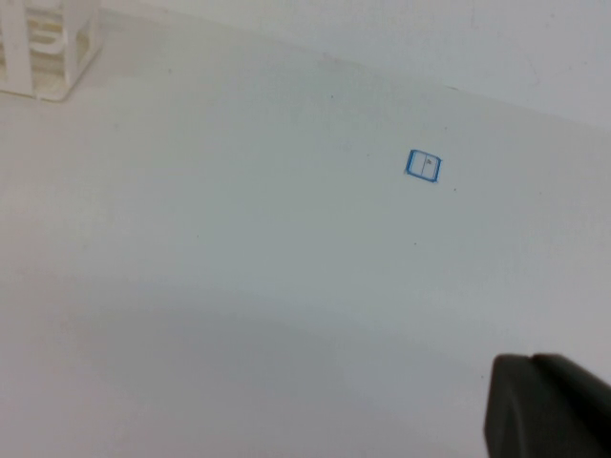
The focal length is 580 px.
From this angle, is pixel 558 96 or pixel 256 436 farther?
pixel 558 96

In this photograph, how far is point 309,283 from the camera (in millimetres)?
290

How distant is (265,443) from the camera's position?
0.23 meters

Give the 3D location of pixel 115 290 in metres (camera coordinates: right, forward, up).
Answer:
(-0.082, 0.261, -0.025)

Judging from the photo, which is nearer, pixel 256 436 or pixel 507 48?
pixel 256 436

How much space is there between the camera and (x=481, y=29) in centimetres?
44.6

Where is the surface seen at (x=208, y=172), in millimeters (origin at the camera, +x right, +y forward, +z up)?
(-52, 333, 37)

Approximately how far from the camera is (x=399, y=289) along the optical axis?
0.30 metres

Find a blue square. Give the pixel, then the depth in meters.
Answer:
(422, 165), 0.388 meters

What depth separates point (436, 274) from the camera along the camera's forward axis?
0.32 meters

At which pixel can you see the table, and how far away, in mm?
(240, 287), 278 mm

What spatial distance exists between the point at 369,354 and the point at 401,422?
0.111 ft

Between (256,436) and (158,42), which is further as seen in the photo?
(158,42)

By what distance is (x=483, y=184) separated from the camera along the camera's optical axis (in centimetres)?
38.9

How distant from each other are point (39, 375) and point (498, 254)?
25.0cm

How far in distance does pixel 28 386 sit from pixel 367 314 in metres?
0.15

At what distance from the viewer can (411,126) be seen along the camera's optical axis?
1.380ft

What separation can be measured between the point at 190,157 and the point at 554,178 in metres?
0.26

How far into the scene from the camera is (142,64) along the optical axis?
39.7 cm
